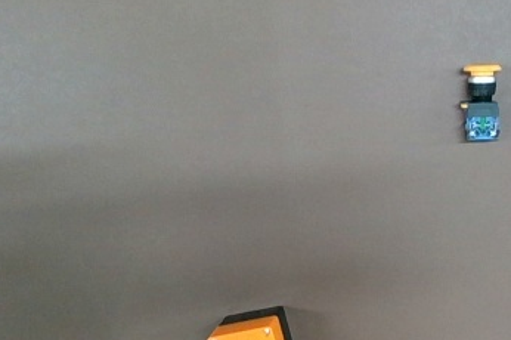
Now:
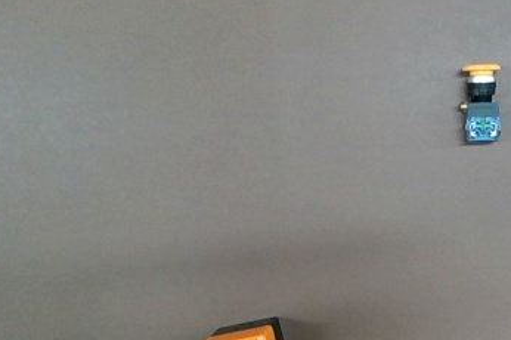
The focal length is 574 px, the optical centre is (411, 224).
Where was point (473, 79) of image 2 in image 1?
[474, 79]
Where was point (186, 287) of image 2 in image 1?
[194, 278]
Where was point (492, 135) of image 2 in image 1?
[492, 134]
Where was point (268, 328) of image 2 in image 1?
[273, 319]
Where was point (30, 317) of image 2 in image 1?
[43, 306]
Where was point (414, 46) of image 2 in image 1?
[415, 44]
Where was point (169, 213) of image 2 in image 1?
[175, 207]
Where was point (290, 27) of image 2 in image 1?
[292, 24]
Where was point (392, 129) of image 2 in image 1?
[393, 126]
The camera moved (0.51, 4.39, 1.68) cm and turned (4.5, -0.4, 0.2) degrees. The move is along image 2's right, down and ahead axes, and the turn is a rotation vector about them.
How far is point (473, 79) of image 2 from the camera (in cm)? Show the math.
Match in image 1: (474, 79)
Lens distortion: small
With the camera's turn undone = (474, 79) rotated by (-4.5, 0.4, -0.2) degrees = (477, 126)
Shift in y = 126 - 79 = 47 px
Pixels from centre = 126 - 224 = -98 px
Depth = (focal length · move down - pixels from centre · move ahead) / shift = (574 · 4.39 - (-98) · 1.68) / 47 = (2519.86 - (-164.64)) / 47 = 2684.5 / 47 = 57.1 cm
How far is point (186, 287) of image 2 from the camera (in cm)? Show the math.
Match in image 1: (194, 278)
Lens distortion: small
With the camera's turn undone = (194, 278) rotated by (-4.5, 0.4, -0.2) degrees = (197, 324)
Shift in y = 324 - 287 = 37 px
Pixels from centre = 324 - 224 = 100 px
Depth = (focal length · move down - pixels from centre · move ahead) / shift = (574 · 4.39 - 100 · 1.68) / 37 = (2519.86 - 168) / 37 = 2351.86 / 37 = 63.6 cm
